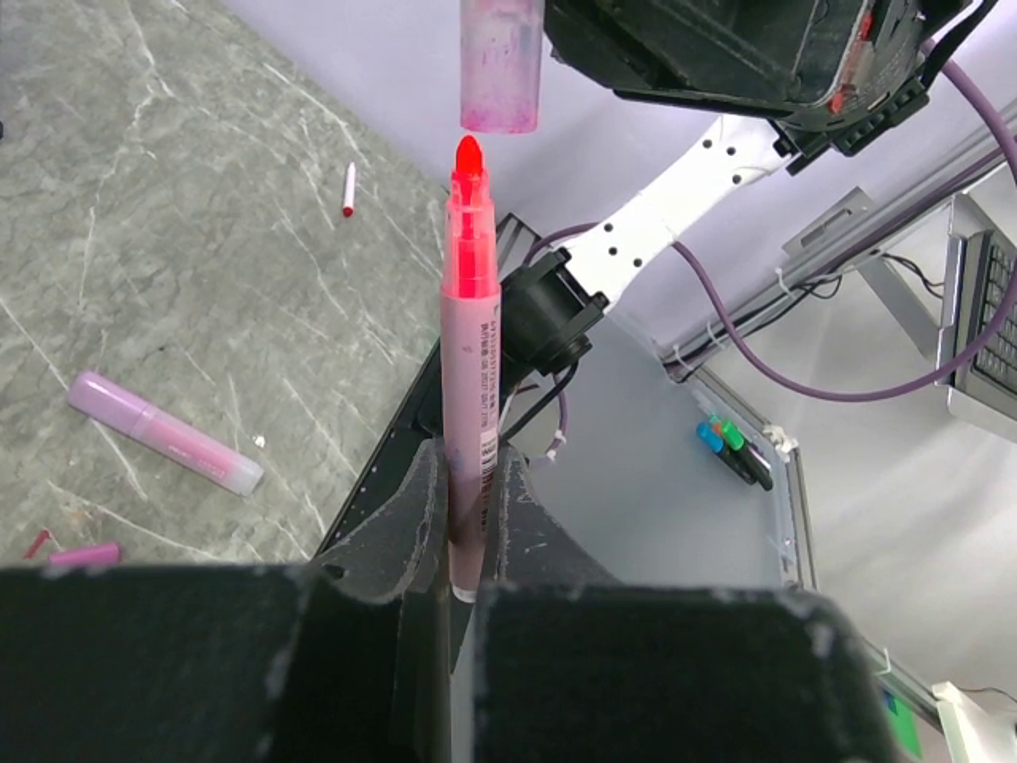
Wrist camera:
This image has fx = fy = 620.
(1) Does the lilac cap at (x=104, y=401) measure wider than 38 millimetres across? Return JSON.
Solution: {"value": false}
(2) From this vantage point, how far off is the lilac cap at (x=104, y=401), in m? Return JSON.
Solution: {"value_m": 0.360}
